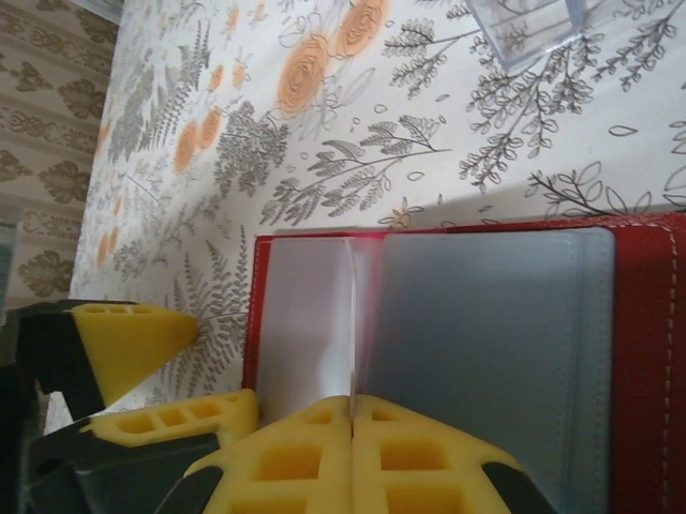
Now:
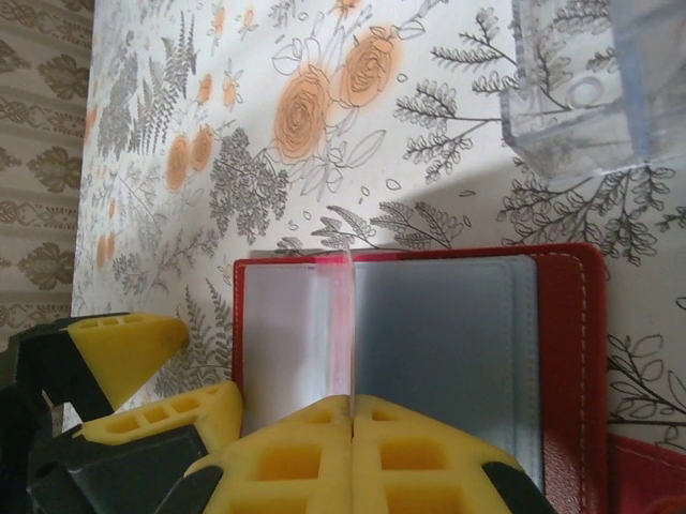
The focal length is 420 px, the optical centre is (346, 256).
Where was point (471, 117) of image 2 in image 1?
[445, 38]
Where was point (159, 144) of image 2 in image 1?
[169, 135]
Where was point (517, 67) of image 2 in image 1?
out of view
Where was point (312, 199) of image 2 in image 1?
[309, 141]
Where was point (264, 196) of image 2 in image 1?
[265, 151]
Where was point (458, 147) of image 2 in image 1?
[435, 64]
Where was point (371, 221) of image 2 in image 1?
[360, 143]
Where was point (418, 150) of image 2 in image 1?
[402, 75]
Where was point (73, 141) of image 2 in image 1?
[84, 157]
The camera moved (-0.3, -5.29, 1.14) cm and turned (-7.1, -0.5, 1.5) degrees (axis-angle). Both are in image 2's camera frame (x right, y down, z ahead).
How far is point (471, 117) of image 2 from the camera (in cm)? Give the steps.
Same point in image 1: (445, 38)
Lens distortion: small
With the camera's turn undone = (445, 38) rotated by (7.1, 0.5, -1.5) degrees = (450, -36)
Parallax in y = -36 − 117 = -153 px
Pixels from centre = -36 − 256 = -292 px
Depth = (focal length × move down − pixels from centre × move ahead) / parallax = (420 × (-5.29) − (-292) × 1.14) / (-153) = (-2221.8 − (-332.88)) / (-153) = -1888.92 / (-153) = 12.3 cm
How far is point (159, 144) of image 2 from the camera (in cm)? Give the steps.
Same point in image 1: (169, 135)
Lens distortion: small
With the camera's turn undone = (169, 135) rotated by (7.1, 0.5, -1.5) degrees = (162, 82)
Parallax in y = 82 − 144 = -62 px
Pixels from centre = 82 − 256 = -174 px
Depth = (focal length × move down − pixels from centre × move ahead) / parallax = (420 × (-5.29) − (-174) × 1.14) / (-62) = (-2221.8 − (-198.36)) / (-62) = -2023.44 / (-62) = 32.6 cm
